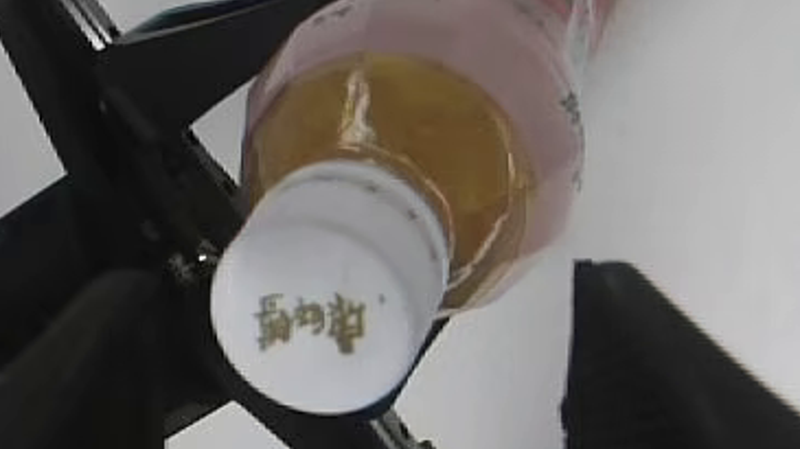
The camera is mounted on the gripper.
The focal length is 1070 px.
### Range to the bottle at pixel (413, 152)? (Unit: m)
About 0.169m.

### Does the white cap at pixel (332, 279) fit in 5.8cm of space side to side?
yes

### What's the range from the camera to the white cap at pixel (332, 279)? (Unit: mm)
Close to 143mm.

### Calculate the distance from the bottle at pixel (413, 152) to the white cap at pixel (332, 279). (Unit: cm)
roughly 3.2cm

